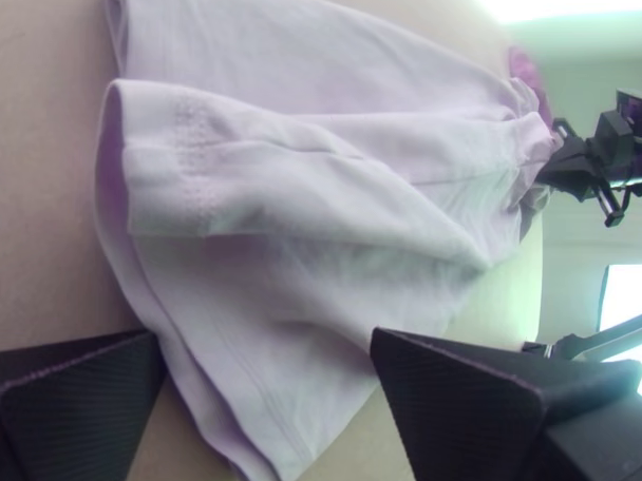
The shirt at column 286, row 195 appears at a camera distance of 87 mm.
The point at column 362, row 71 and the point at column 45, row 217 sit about 161 mm from each other.
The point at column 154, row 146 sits 65 mm from the camera.
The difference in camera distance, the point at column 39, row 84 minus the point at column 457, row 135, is -140 mm.
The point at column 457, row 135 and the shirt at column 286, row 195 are 169 mm apart.
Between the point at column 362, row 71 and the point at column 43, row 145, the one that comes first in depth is the point at column 43, row 145.
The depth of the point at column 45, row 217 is 80 mm.
